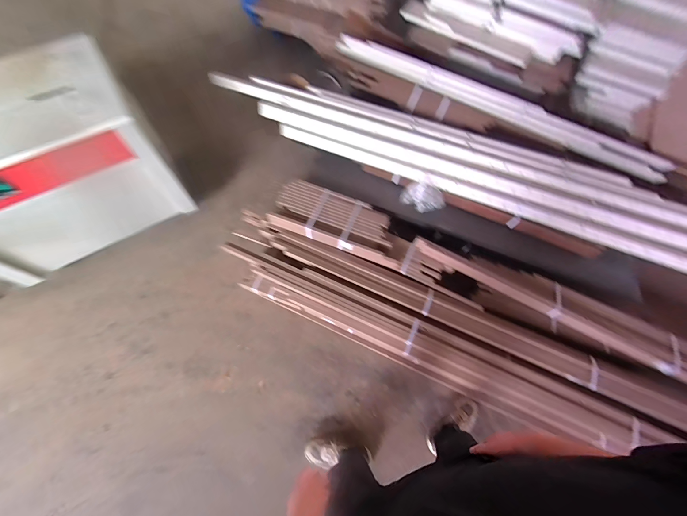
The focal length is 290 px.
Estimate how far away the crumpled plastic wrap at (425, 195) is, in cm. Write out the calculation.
Opposite edges: (399, 197), (443, 197)
Physical size ≈ 22.3 cm
Apparent size = 443 - 399 = 44 px
Distance from the camera = focal length * physical size / apparent size = 290 * 22.3 / 44 = 147.0 cm
